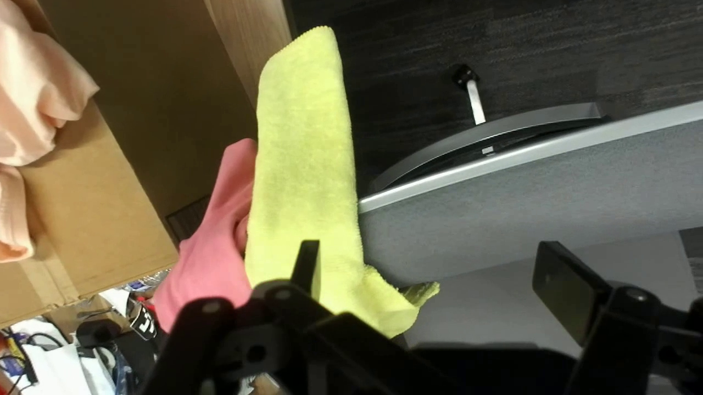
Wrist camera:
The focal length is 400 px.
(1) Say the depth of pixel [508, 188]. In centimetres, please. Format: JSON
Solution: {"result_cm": 21.3}
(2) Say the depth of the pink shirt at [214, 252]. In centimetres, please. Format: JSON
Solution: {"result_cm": 26.8}
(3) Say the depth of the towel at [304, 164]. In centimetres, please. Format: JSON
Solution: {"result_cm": 24.4}
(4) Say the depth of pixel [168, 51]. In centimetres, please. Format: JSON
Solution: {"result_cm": 47.4}
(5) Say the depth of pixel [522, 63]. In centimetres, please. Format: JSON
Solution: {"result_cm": 117.3}
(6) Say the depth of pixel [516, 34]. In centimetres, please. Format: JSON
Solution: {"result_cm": 115.3}
